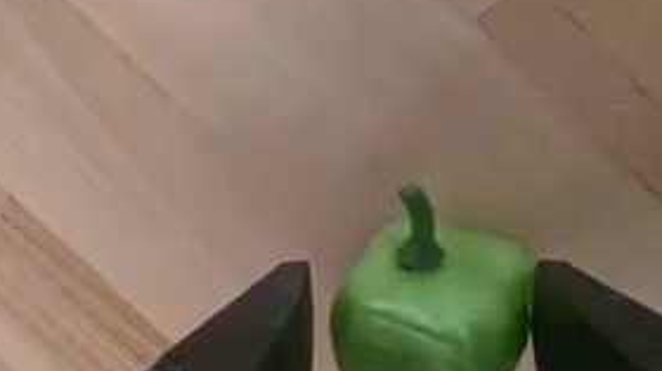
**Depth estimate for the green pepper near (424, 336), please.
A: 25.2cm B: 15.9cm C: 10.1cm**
C

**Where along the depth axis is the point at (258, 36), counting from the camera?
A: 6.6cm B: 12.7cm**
B

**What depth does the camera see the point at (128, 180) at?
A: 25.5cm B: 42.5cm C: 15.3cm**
C

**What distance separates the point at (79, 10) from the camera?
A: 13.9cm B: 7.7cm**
A

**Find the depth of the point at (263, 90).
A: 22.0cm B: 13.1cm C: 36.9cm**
B

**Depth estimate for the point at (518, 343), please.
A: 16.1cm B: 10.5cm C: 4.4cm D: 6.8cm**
B

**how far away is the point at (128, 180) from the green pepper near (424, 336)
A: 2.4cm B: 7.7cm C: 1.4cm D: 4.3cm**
B

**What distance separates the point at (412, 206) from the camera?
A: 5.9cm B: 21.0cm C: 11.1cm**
C

